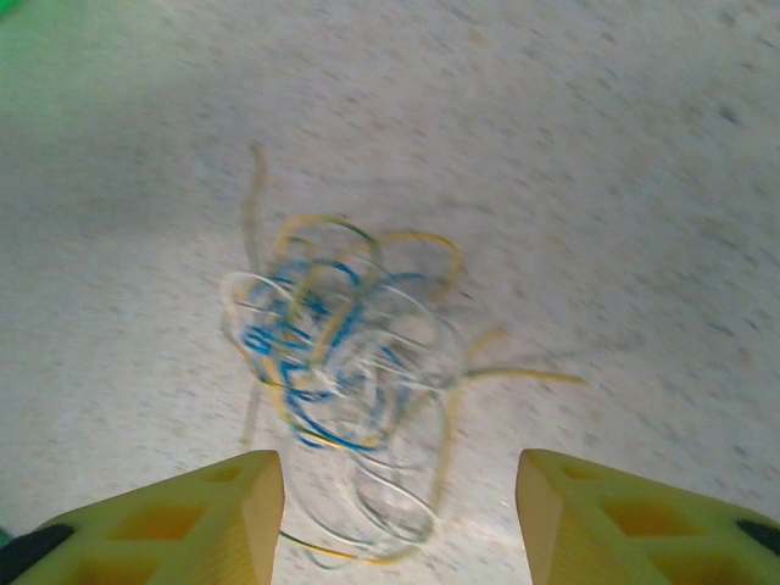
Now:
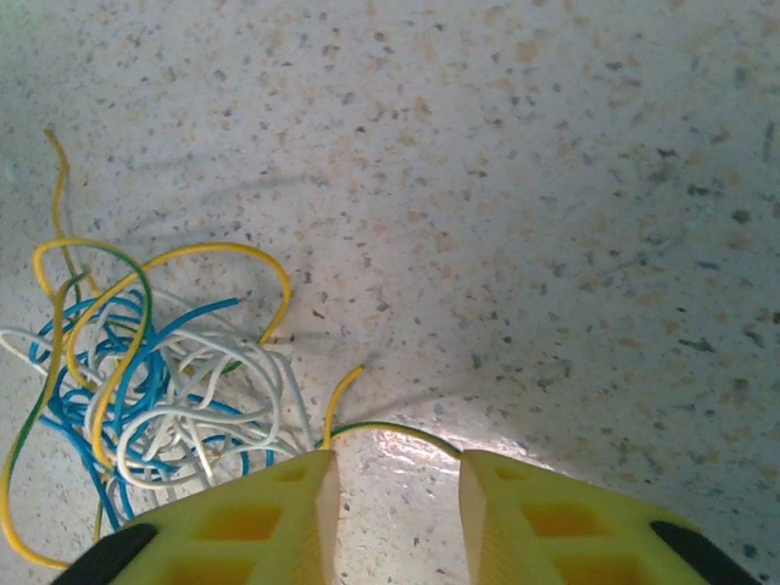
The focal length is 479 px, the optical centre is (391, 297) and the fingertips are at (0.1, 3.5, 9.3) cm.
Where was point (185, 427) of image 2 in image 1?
[361, 359]
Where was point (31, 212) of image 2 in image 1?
[214, 201]
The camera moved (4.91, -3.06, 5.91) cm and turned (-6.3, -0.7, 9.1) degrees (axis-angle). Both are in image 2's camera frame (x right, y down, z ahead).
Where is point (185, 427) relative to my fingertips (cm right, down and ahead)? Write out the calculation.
Same point in image 1: (361, 359)
Lens distortion: small
Without the rotation = (361, 359) rotated by (6.3, 0.7, -9.1) degrees = (373, 310)
Shift in x = 373 - 185 = 188 px
Pixels from centre = 373 - 391 = -18 px
Depth = (focal length * move right - pixels from centre * move ahead) / shift = (479 * 4.91 - (-18) * 5.91) / 188 = (2351.89 - (-106.38)) / 188 = 2458.27 / 188 = 13.1 cm
Right of the camera = (x - centre x) * depth / focal length = (185 - 391) * 13.1 / 479 = -5.6 cm
Down from the camera = (y - centre y) * depth / focal length = (427 - 297) * 13.1 / 479 = 3.6 cm
Offset = (right, down, depth) - fingertips = (-5.6, 3.6, 13.1) - (0.1, 3.5, 9.3) = (-5.7, 0.1, 3.8) cm
Would the fingertips close on that exact spot? no
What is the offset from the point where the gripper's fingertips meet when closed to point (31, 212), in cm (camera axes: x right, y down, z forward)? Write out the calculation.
Same point in image 1: (214, 201)
Lens distortion: small
Without the rotation = (214, 201) rotated by (6.3, 0.7, -9.1) degrees = (199, 175)
Shift in x = 199 - 31 = 168 px
Pixels from centre = 199 - 391 = -192 px
Depth = (focal length * move right - pixels from centre * move ahead) / shift = (479 * 4.91 - (-192) * 5.91) / 168 = (2351.89 - (-1134.72)) / 168 = 3486.61 / 168 = 20.8 cm
Right of the camera ~ -15.9 cm
Down from the camera ~ -3.7 cm
Offset = (right, down, depth) - fingertips = (-15.9, -3.7, 20.8) - (0.1, 3.5, 9.3) = (-16.0, -7.2, 11.5) cm
Would the fingertips close on that exact spot? no
